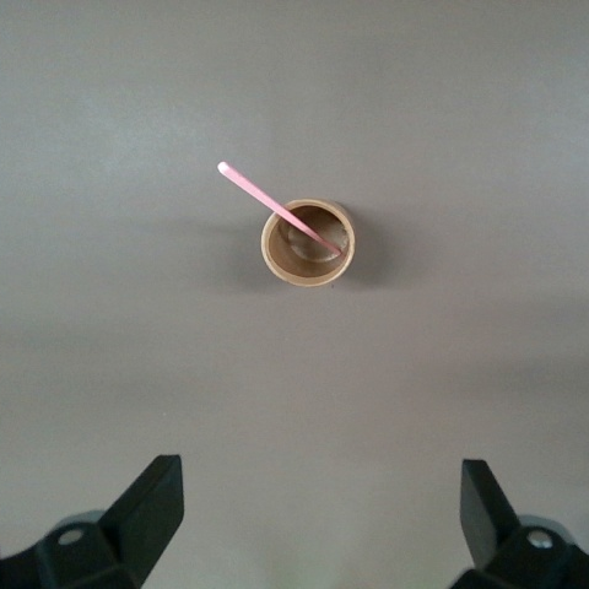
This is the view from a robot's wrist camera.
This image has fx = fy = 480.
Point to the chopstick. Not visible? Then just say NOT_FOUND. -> [279, 209]
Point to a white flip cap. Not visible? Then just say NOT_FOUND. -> NOT_FOUND
